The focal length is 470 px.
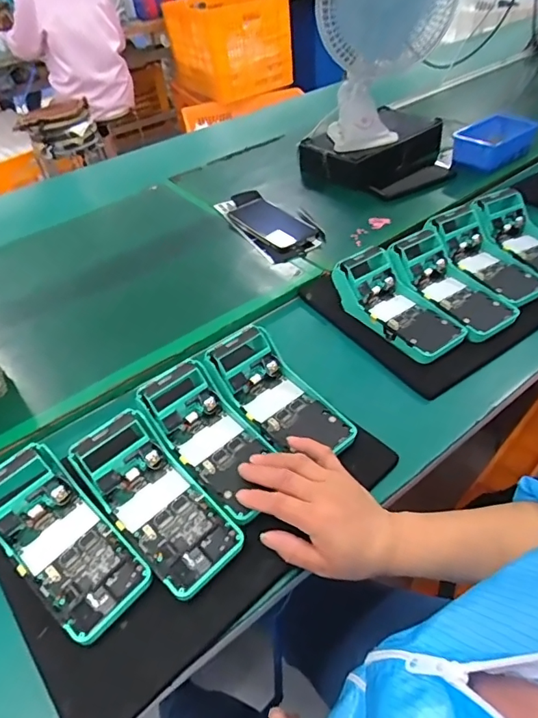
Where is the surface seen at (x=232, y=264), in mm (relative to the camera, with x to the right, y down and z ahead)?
(-59, -151, 760)

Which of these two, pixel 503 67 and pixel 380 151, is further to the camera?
pixel 503 67

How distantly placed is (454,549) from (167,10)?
8.433 feet

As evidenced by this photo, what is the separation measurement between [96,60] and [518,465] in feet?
7.419

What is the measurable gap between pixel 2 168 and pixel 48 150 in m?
0.211

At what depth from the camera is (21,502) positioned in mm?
425

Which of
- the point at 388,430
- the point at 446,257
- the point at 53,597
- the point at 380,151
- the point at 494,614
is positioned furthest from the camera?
the point at 380,151

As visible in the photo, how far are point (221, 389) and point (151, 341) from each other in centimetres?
30.9

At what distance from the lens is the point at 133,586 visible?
1.280 feet

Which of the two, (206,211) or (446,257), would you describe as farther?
(206,211)

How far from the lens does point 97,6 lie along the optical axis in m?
1.902

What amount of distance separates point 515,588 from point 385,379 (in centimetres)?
29.2

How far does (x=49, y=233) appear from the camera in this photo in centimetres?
86.5

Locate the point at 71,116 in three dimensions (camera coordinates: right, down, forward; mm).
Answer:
(-828, -1019, 1993)

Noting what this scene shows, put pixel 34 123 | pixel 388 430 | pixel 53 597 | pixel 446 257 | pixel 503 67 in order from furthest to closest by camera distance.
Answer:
pixel 34 123 > pixel 503 67 > pixel 446 257 > pixel 388 430 > pixel 53 597

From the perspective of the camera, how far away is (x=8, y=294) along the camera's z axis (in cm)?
86.1

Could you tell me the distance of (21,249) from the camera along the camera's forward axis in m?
0.847

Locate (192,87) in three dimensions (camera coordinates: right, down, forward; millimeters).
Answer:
(-417, -1470, 2572)

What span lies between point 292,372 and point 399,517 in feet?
0.637

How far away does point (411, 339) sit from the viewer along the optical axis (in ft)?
1.845

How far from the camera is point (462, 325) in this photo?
563 mm

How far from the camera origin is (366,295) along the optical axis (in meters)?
0.602

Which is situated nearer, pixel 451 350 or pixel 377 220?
pixel 451 350
